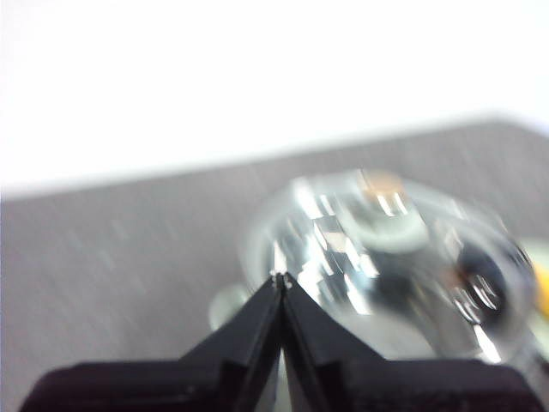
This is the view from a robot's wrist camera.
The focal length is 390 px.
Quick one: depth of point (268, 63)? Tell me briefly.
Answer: Roughly 77.4 centimetres.
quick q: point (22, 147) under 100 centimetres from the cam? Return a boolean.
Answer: True
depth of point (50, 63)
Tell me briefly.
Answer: Looks like 64.4 centimetres.
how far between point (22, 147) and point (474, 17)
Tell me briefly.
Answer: They're about 97.2 centimetres apart.
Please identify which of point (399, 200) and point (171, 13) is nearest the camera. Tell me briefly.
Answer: It looks like point (399, 200) is nearer.
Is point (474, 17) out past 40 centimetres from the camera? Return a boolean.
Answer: True
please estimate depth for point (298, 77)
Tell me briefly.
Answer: That's 81.0 centimetres.
